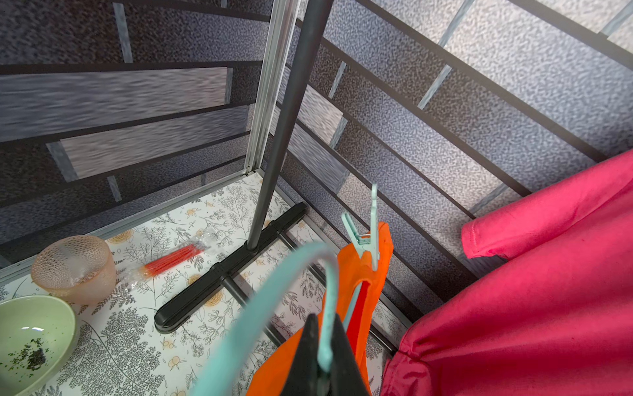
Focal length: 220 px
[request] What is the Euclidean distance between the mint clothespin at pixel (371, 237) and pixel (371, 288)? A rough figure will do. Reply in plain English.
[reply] The straight-line distance between the mint clothespin at pixel (371, 237) and pixel (371, 288) is 4 cm.
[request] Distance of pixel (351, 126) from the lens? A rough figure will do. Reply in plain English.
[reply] From the lens, pixel (351, 126) is about 48 cm away.
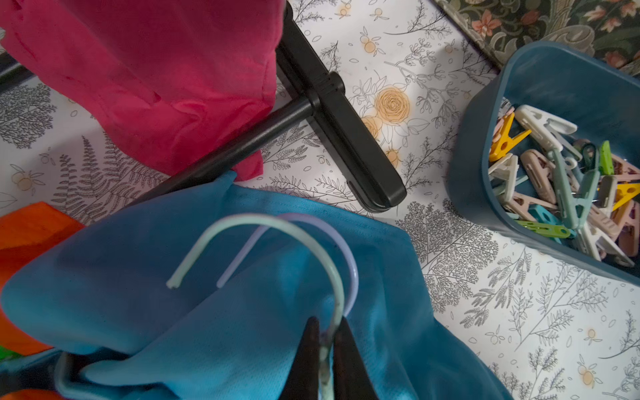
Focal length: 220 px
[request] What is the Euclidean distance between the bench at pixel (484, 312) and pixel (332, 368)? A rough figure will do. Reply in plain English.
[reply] The straight-line distance between the bench at pixel (484, 312) and pixel (332, 368) is 24 cm.
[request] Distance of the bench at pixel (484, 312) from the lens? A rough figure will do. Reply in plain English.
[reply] From the lens, the bench at pixel (484, 312) is about 23 cm away.
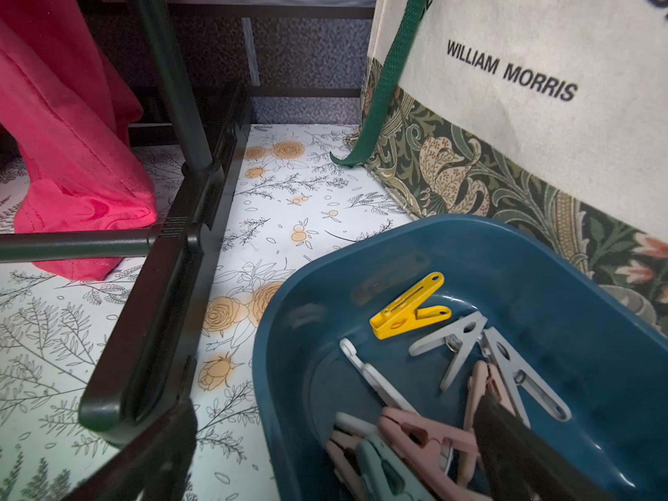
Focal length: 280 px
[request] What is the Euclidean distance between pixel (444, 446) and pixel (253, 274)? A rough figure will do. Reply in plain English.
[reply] The straight-line distance between pixel (444, 446) and pixel (253, 274) is 16 cm.
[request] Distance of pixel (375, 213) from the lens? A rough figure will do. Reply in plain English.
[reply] From the lens, pixel (375, 213) is about 27 cm away.
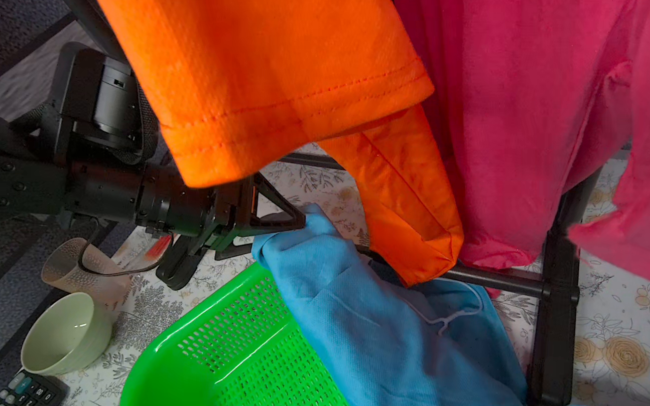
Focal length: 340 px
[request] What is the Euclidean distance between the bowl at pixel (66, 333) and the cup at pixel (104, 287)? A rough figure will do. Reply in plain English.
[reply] The straight-line distance between the bowl at pixel (66, 333) and the cup at pixel (104, 287) is 8 cm.
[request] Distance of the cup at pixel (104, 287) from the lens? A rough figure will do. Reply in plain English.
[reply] From the lens, the cup at pixel (104, 287) is about 60 cm away.
